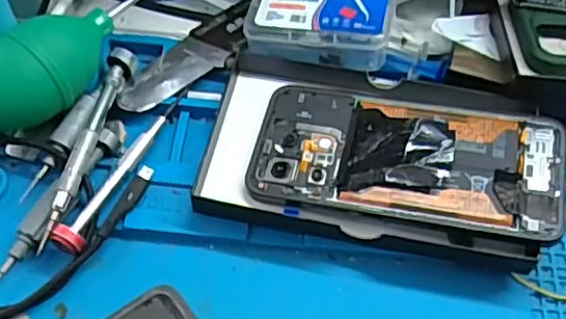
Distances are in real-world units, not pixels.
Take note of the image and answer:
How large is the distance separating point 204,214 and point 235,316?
5.6 cm

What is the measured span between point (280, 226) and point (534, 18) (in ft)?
0.653

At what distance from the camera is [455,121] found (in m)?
0.356

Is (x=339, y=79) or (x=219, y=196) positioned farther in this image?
(x=339, y=79)

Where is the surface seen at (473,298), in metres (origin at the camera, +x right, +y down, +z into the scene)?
(0.097, 0.071, 0.330)

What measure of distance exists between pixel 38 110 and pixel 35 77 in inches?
0.70

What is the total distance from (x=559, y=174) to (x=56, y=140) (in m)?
0.267

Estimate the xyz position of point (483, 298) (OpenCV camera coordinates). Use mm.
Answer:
(103, 71, 330)

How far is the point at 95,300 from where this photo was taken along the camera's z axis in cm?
32.3

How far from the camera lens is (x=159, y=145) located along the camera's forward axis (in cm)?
37.4

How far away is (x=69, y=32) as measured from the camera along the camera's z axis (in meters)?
0.363

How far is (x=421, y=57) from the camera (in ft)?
1.273

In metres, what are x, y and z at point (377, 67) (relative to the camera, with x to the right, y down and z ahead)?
(0.056, -0.054, 0.386)

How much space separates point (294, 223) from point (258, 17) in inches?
4.93

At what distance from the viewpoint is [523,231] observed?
316 millimetres

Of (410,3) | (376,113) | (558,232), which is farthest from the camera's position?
(410,3)

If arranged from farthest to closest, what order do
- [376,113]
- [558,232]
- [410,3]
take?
1. [410,3]
2. [376,113]
3. [558,232]

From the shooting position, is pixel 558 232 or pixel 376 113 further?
pixel 376 113

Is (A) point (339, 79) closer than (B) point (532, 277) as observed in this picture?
No

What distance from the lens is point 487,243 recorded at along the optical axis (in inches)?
12.87

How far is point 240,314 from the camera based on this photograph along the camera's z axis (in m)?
0.323

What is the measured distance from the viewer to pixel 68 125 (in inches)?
14.16

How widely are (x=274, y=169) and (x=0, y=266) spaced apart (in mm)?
147
